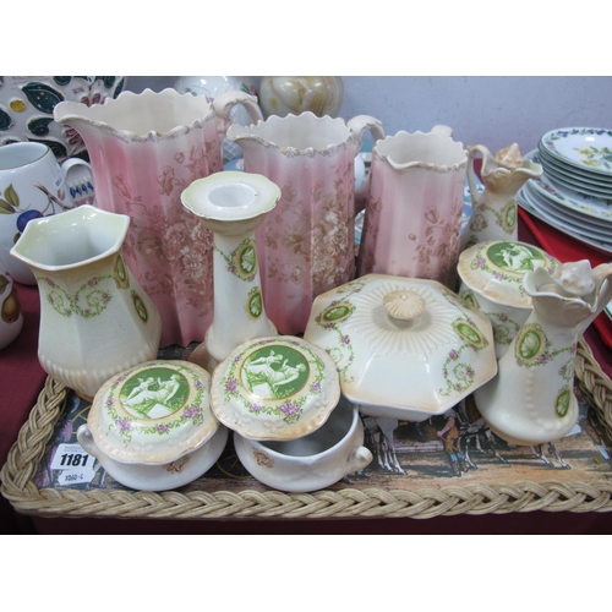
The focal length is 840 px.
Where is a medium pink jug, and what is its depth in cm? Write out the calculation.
Position in the image: (305, 207)
Endpoints: (300, 332), (307, 111)
Span in the image = √((307 − 300)² + (332 − 111)²) = 221 px
Real span ≈ 17.0 cm
Depth = focal length × real span / span in the image = 840 × 17.0 / 221 = 64.6 cm
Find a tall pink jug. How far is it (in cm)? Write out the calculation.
Position in the image: (154, 187)
Endpoints: (142, 92), (186, 344)
Span in the image = √((186 − 142)² + (344 − 92)²) = 256 px
Real span ≈ 19.2 cm
Depth = focal length × real span / span in the image = 840 × 19.2 / 256 = 63.0 cm
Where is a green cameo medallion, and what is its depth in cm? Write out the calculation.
Position in the image: (274, 372)
Endpoints: (240, 375), (309, 369)
Span in the image = √((309 − 240)² + (375 − 369)²) = 69 px
Real span ≈ 4.8 cm
Depth = focal length × real span / span in the image = 840 × 4.8 / 69 = 58.4 cm
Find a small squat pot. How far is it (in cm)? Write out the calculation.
Position in the image: (154, 426)
Endpoints: (78, 442), (212, 413)
Span in the image = √((212 − 78)² + (442 − 413)²) = 137 px
Real span ≈ 9.4 cm
Depth = focal length × real span / span in the image = 840 × 9.4 / 137 = 57.6 cm
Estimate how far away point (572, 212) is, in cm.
81.0
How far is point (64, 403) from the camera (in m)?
0.660
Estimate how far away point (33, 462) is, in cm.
61.1
